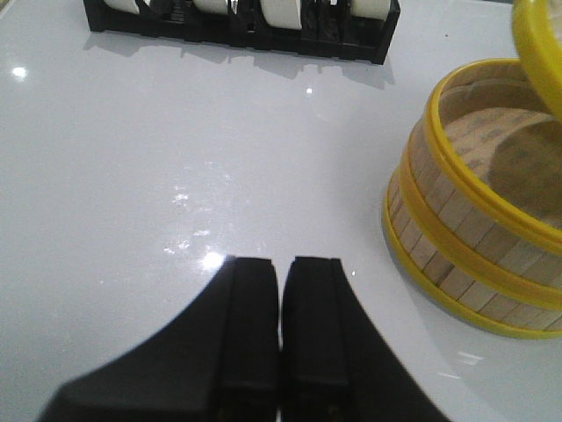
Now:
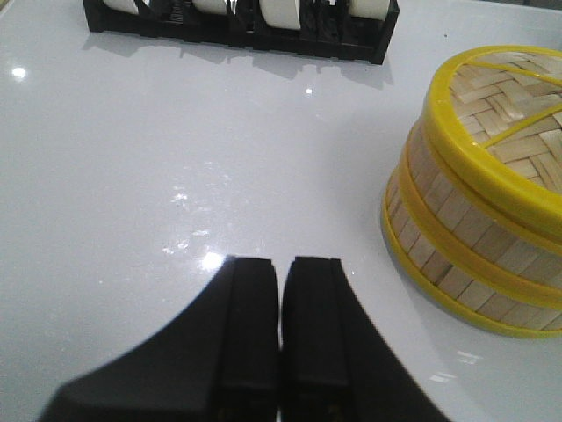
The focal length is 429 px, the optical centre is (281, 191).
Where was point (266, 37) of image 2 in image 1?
[267, 37]
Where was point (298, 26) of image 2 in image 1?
[299, 26]
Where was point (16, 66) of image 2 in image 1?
[16, 66]
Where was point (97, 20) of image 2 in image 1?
[98, 20]
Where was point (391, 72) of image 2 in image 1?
[392, 72]
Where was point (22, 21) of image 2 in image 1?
[22, 21]
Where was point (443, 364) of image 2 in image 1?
[445, 365]
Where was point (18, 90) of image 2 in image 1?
[18, 90]
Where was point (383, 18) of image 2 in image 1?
[384, 18]
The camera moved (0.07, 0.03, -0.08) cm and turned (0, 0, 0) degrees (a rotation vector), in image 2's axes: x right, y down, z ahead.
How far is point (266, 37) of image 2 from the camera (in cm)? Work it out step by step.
Match in image 1: (267, 37)
Lens distortion: small
Corrected for the turn = (267, 37) rotated by (0, 0, 0) degrees = (267, 37)
Shift in x = 267 - 266 = 1 px, too small to triangulate
Depth: about 58.3 cm
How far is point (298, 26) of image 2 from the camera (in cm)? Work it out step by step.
Match in image 1: (299, 26)
Lens distortion: small
Corrected for the turn = (299, 26) rotated by (0, 0, 0) degrees = (299, 26)
Shift in x = 299 - 298 = 1 px, too small to triangulate
Depth: about 57.9 cm
